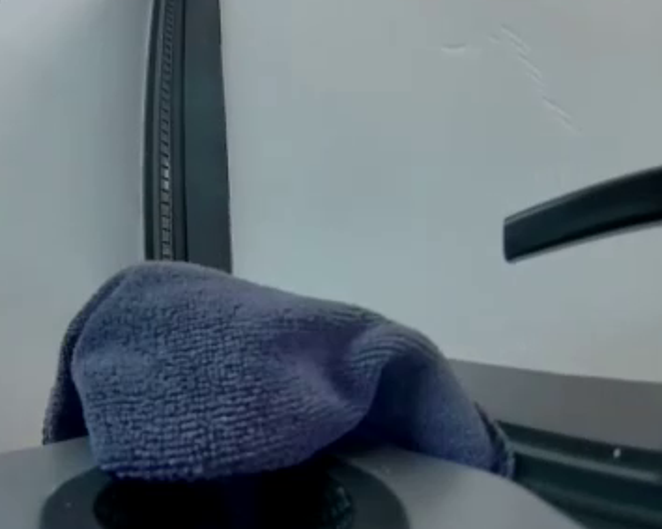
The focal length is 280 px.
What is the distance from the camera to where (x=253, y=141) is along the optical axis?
28.0cm

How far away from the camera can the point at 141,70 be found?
33.4 centimetres

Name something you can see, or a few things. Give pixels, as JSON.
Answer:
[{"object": "cloth", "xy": [253, 367]}]

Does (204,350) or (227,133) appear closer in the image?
(204,350)

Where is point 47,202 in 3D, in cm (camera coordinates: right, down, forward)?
(-35.7, -9.1, 24.4)

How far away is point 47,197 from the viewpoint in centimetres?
24.4

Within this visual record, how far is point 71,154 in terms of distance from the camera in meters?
0.27

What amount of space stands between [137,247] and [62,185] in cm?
13.9

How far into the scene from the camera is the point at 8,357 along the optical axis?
7.49 inches

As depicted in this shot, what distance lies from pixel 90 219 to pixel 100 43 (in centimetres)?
30.8

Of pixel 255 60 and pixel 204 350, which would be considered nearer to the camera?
pixel 204 350

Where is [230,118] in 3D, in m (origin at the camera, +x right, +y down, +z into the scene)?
(-0.111, -0.180, 0.311)

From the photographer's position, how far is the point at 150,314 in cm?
5.8

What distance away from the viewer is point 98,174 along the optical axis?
0.29 meters

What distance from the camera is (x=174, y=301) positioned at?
6.1 cm

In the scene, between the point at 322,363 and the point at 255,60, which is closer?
the point at 322,363
